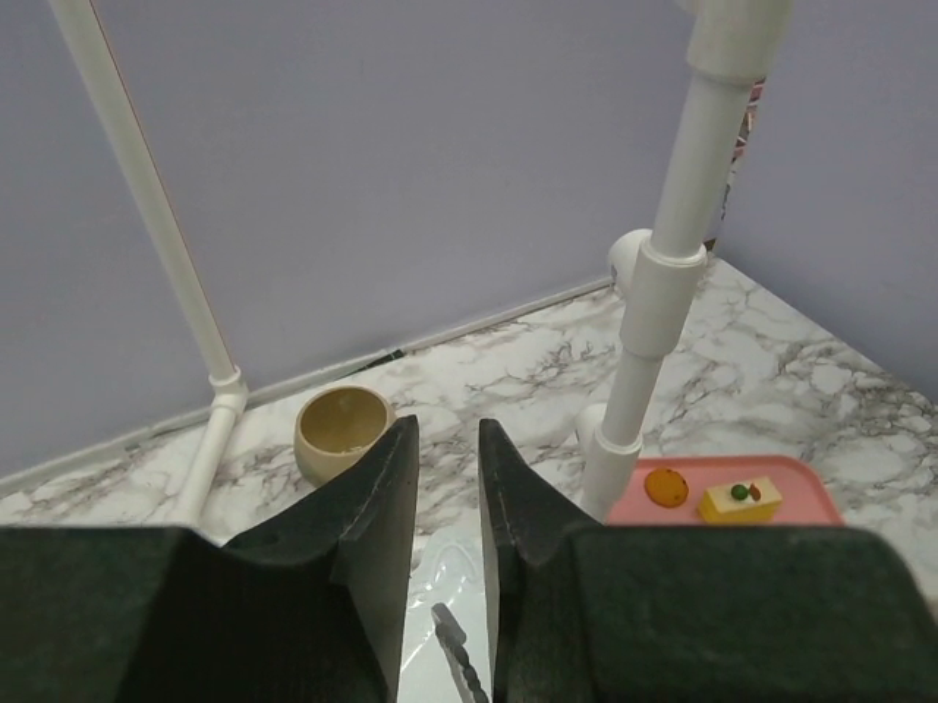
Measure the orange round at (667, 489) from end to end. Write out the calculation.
Actual size ~ 3.9 cm
Endpoints: (657, 468), (675, 505)
Size in the image = sqrt((675 - 657)**2 + (505 - 468)**2) = 41 px
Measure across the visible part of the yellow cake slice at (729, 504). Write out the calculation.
Actual size ~ 7.3 cm
Endpoints: (698, 510), (780, 496)
Size in the image = sqrt((780 - 698)**2 + (510 - 496)**2) = 83 px
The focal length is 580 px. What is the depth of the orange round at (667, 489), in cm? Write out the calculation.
Depth = focal length * actual size / size in the image = 580 * 3.9 / 41 = 55.2 cm
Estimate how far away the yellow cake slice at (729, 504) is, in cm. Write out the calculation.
Depth = focal length * actual size / size in the image = 580 * 7.3 / 83 = 51.0 cm
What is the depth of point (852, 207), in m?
0.71
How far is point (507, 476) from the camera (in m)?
0.10
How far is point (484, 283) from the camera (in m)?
0.74
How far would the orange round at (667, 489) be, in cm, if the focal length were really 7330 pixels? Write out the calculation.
Depth = focal length * actual size / size in the image = 7330 * 3.9 / 41 = 697.2 cm
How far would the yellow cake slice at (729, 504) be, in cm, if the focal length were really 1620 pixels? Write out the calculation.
Depth = focal length * actual size / size in the image = 1620 * 7.3 / 83 = 142.5 cm
